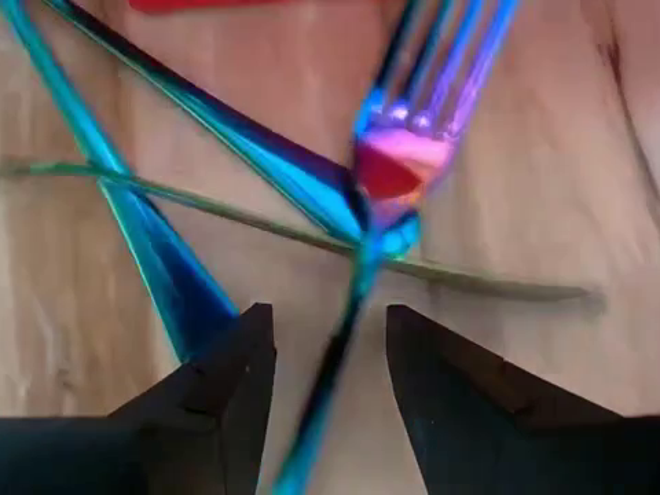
| delta to the fork at 406,151 (gripper frame) | 1.7 cm to the right; 4.0 cm up; 1.4 cm forward |
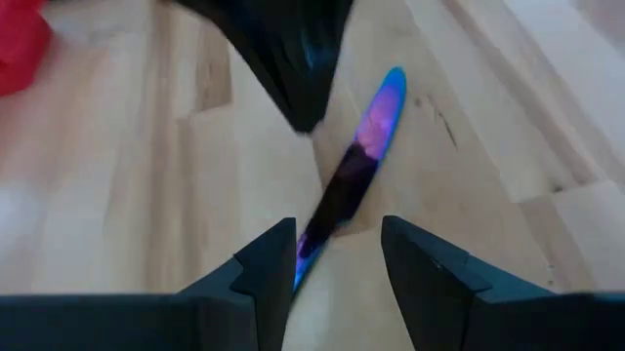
| delta to the iridescent purple-blue metal knife at 366,146 (gripper frame) | 1.8 cm to the right; 1.2 cm up; 7.5 cm forward |
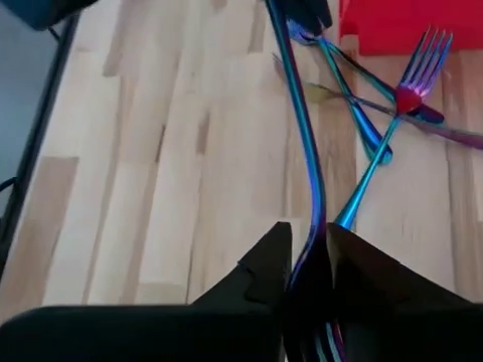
| delta to the loose silverware at 392,111 (gripper frame) | 8.1 cm to the right; 1.6 cm up; 17.5 cm forward |
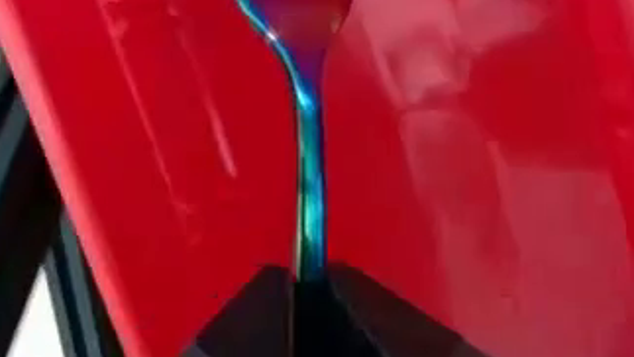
| delta to the iridescent blue-purple fork at 297,4 (gripper frame) | 0.4 cm to the left; 4.8 cm up; 0.4 cm forward |
